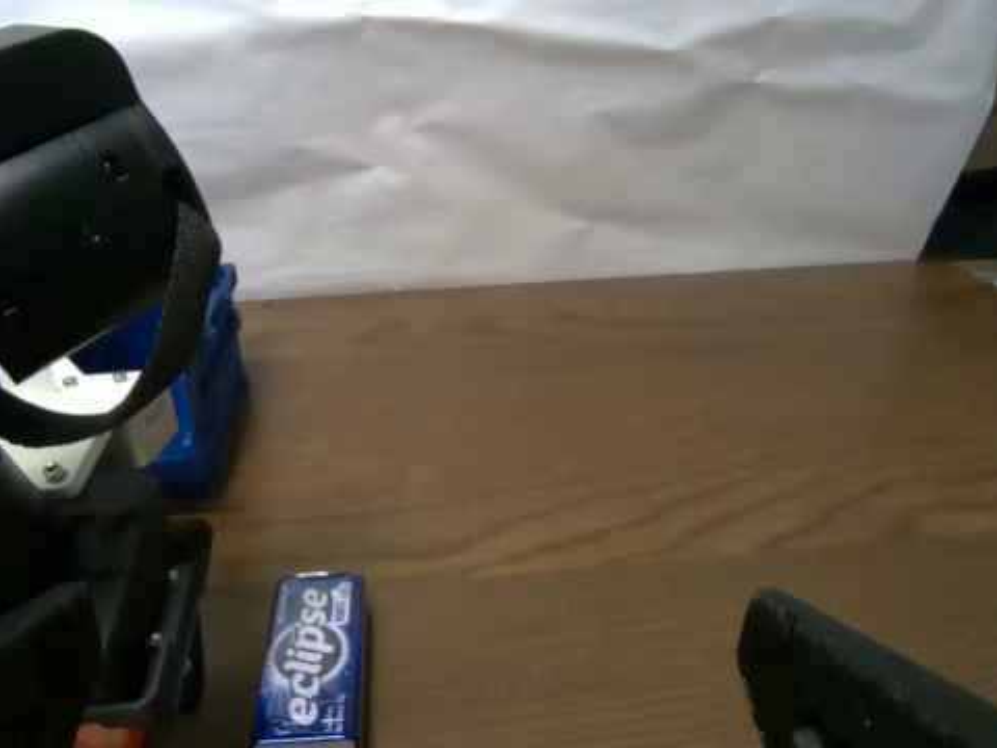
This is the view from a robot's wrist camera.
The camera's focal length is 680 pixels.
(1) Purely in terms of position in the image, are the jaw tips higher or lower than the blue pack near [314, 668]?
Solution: Higher.
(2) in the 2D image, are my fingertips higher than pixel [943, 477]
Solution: No.
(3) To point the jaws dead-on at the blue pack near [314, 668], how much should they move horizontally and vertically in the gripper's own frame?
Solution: 1.7 in left; 5.6 in down.
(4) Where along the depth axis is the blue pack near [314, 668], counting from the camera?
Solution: 10.1 in.
